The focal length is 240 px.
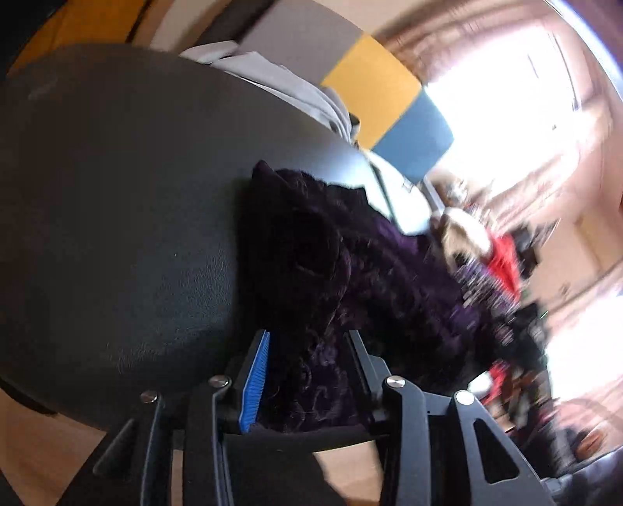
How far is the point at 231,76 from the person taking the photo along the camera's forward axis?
0.340m

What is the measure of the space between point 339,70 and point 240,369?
1.053 metres

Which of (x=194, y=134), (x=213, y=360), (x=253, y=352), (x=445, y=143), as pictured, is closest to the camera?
(x=253, y=352)

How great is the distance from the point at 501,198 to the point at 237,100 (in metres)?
1.985

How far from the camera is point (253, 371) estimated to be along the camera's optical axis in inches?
3.49

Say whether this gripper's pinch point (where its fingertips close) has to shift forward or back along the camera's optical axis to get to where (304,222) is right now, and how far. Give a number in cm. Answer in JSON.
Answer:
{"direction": "forward", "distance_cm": 3.8}

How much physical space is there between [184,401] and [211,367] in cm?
5.4

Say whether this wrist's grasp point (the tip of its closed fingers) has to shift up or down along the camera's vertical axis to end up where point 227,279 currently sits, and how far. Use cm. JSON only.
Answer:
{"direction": "up", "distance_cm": 2.8}

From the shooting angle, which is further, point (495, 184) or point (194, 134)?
point (495, 184)

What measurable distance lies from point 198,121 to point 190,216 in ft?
0.488

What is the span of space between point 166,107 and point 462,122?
60.95 inches

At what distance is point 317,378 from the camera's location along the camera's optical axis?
0.148 meters

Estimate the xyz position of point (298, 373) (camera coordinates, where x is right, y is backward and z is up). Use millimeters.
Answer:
(-6, -132, -61)

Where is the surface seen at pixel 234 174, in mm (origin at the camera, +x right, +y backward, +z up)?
(-71, -213, 93)

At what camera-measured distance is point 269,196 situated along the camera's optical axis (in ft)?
0.613

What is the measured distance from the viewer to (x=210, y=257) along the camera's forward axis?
0.157 m

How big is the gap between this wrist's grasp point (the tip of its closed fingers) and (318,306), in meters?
0.020

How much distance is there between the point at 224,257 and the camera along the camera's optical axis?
6.49 inches

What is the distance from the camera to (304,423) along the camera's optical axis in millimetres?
128

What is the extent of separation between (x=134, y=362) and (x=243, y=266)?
0.102 m

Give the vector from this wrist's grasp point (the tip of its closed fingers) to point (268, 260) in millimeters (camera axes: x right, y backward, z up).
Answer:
(-28, -36, 41)

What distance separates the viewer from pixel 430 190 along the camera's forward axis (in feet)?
3.682

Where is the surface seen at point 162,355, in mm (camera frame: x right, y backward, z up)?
(-80, -108, -47)

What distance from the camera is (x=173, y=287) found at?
5.15 inches

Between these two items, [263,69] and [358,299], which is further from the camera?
[263,69]

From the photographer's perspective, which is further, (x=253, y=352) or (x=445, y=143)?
(x=445, y=143)

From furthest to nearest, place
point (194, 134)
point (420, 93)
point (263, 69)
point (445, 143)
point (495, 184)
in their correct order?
point (495, 184) → point (445, 143) → point (420, 93) → point (263, 69) → point (194, 134)
